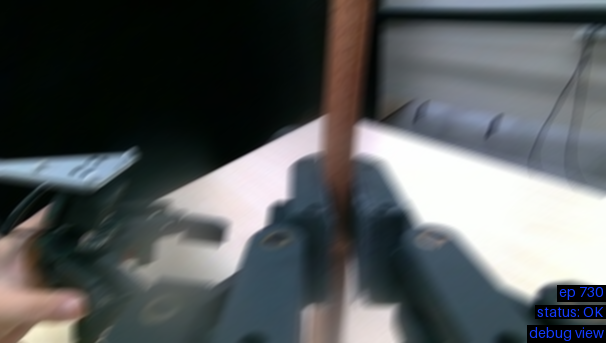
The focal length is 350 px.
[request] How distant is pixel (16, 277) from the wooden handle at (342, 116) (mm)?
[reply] 273
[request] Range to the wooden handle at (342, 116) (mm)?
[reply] 84
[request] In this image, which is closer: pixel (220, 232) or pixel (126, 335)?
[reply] pixel (126, 335)
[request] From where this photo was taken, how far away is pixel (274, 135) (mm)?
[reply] 1781
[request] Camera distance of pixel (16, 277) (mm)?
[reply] 240
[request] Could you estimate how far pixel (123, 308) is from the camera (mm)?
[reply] 227
